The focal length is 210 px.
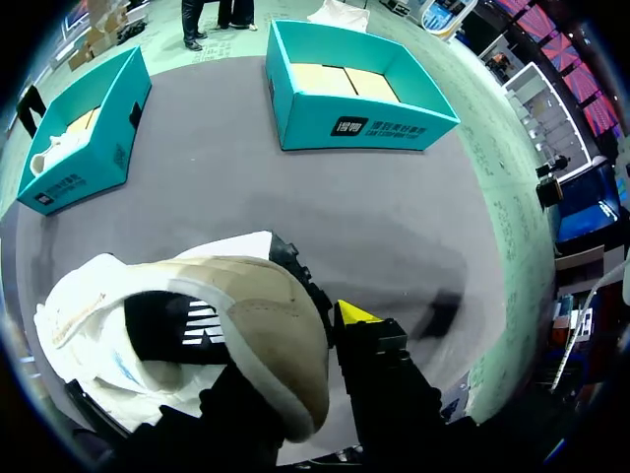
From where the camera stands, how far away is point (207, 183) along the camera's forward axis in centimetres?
31.0

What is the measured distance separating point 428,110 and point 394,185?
0.567 feet

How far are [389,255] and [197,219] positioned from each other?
1.107 ft

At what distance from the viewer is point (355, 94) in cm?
44.9

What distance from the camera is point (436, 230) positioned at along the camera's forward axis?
416 millimetres

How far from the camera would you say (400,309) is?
13.64 inches

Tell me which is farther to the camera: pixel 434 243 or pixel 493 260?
pixel 493 260

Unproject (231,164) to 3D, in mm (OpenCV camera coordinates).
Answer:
(-152, -108, 330)

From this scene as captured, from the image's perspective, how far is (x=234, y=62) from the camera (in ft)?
1.279

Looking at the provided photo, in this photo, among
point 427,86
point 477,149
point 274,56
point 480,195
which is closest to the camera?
point 274,56

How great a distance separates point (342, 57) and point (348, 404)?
79.7cm

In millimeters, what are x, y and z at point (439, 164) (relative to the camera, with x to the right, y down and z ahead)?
(324, -168, 478)

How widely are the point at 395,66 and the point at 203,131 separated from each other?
54.9 cm

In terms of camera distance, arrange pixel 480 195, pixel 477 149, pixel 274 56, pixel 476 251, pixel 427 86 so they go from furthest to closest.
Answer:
pixel 477 149 → pixel 480 195 → pixel 476 251 → pixel 427 86 → pixel 274 56

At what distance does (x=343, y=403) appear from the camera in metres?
0.274

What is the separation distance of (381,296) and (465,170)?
1.582 feet

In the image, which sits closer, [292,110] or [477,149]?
[292,110]

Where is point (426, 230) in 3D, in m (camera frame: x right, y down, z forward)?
(0.231, 0.008, 0.407)

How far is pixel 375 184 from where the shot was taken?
397 mm

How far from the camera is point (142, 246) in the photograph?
25.3 cm

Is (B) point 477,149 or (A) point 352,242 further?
(B) point 477,149

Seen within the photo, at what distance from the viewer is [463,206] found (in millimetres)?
468

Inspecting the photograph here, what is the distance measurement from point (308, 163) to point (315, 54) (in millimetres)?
330
